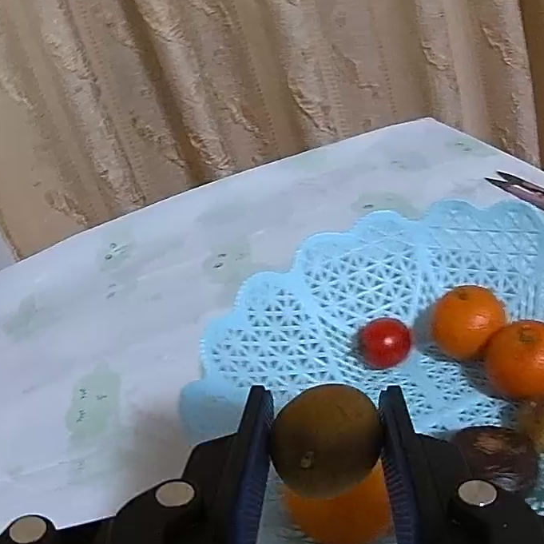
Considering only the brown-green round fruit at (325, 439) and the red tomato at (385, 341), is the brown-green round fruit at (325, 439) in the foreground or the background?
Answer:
the foreground
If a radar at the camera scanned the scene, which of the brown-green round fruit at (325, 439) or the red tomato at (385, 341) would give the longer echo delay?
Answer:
the red tomato
